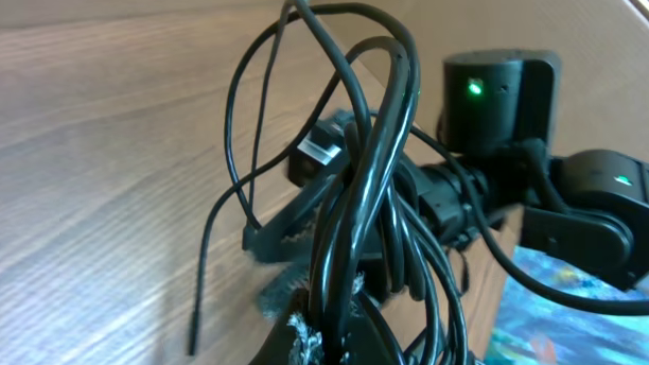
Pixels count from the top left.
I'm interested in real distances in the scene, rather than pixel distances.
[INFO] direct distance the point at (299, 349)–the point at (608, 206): 20.5 cm.
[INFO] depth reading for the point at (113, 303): 34.8 cm.
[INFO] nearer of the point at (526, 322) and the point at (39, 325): The point at (39, 325).
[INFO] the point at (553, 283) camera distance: 84.9 cm.
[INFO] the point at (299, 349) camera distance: 6.6 cm.
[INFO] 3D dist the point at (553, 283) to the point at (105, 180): 97.9 cm.
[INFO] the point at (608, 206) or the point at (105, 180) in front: The point at (608, 206).
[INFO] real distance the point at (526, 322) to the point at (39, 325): 106.7 cm.
